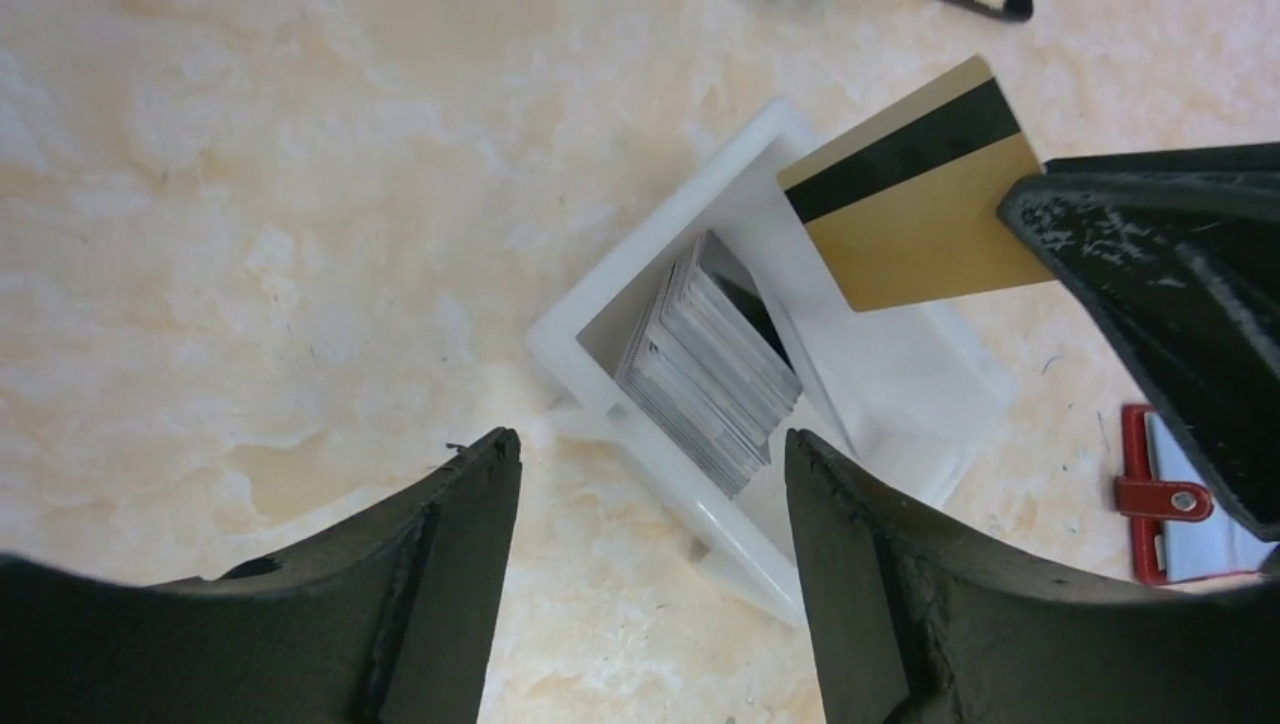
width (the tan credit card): 0.05 m.
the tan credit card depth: 0.17 m.
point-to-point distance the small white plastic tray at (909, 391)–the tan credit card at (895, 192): 0.13 m.
